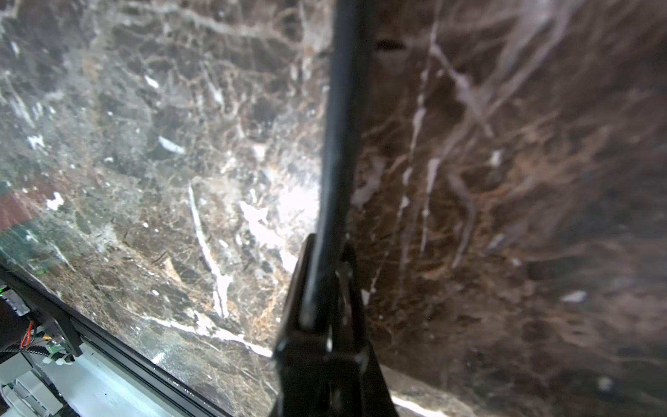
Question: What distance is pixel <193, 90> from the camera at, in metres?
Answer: 0.080

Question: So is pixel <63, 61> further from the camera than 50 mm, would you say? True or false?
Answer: true

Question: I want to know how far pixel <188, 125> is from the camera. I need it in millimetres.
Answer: 87

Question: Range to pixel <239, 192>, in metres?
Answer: 0.089

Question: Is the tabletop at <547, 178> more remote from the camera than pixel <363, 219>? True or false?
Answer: false

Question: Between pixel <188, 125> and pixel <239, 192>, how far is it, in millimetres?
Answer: 29

